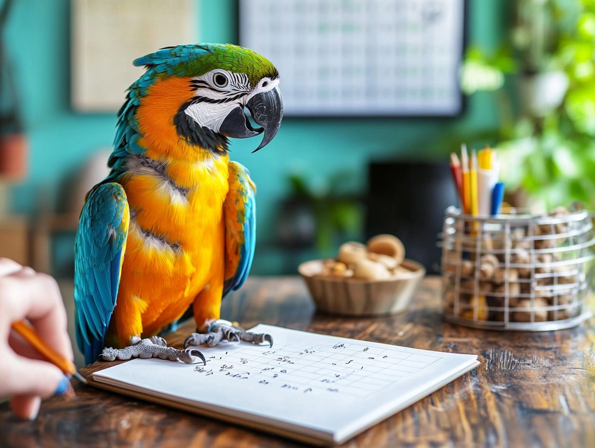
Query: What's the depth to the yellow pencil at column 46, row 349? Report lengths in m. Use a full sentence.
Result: Along the camera's viewing axis, the yellow pencil at column 46, row 349 is 0.70m out.
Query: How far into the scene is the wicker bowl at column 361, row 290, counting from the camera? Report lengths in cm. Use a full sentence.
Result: The z-distance from the camera to the wicker bowl at column 361, row 290 is 98cm.
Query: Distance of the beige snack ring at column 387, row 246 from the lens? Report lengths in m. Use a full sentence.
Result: The beige snack ring at column 387, row 246 appears at a camera distance of 1.08m.
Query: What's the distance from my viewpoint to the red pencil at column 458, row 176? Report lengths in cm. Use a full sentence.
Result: Seen from the camera, the red pencil at column 458, row 176 lies at a depth of 96cm.
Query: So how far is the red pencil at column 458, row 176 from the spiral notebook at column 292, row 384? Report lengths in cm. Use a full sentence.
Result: From the red pencil at column 458, row 176 to the spiral notebook at column 292, row 384 it is 32cm.
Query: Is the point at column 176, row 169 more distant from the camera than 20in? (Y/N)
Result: Y
